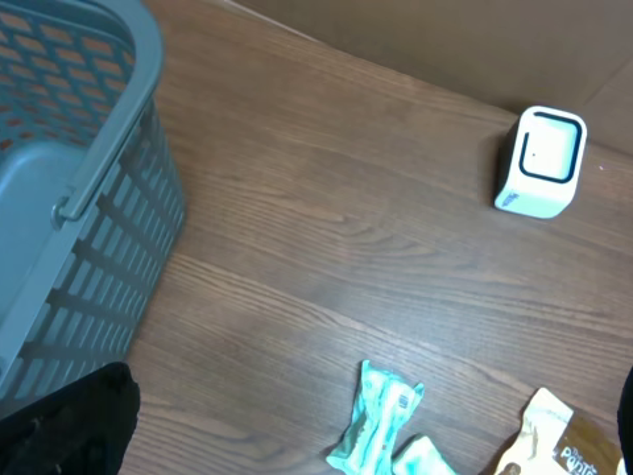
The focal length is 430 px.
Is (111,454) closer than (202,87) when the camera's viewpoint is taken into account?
Yes

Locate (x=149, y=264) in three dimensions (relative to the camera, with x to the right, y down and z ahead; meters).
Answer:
(-0.171, 0.028, 0.459)

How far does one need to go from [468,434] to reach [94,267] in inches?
16.91

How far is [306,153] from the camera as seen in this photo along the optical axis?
597 millimetres

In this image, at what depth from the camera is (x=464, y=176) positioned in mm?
592

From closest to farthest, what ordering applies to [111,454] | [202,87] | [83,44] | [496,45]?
[111,454], [83,44], [496,45], [202,87]

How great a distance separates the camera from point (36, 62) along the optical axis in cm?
43.7

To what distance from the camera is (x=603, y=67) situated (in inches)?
19.89

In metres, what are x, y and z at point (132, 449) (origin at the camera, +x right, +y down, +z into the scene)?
(-0.198, 0.230, 0.479)

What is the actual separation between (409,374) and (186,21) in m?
0.60

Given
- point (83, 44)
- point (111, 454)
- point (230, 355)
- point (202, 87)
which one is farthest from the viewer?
point (202, 87)

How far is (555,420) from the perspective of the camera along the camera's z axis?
48.1 centimetres

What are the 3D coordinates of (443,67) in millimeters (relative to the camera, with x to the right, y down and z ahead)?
(188, -249, 616)

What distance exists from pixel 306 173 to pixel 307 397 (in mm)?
287

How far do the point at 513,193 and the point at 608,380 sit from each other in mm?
265

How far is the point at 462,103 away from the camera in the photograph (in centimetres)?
63.0

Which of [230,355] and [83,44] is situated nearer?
[83,44]

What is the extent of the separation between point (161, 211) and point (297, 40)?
1.222 ft

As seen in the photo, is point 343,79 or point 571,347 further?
point 343,79

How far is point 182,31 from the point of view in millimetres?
660

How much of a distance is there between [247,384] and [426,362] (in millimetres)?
214

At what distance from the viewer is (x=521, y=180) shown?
521 millimetres

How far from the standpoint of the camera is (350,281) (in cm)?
54.1
